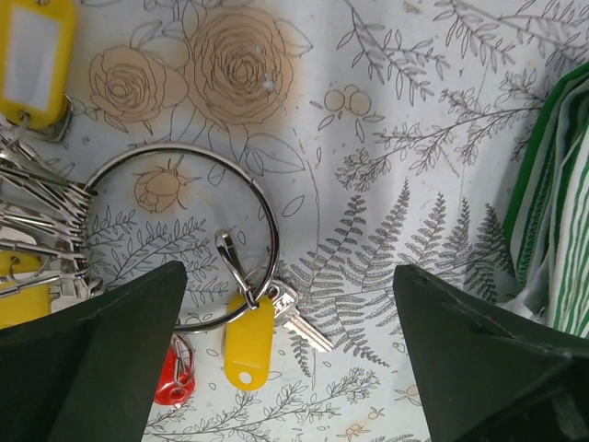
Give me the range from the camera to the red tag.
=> That's 17 cm.
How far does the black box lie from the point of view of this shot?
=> I can't tell, because I don't see any black box.
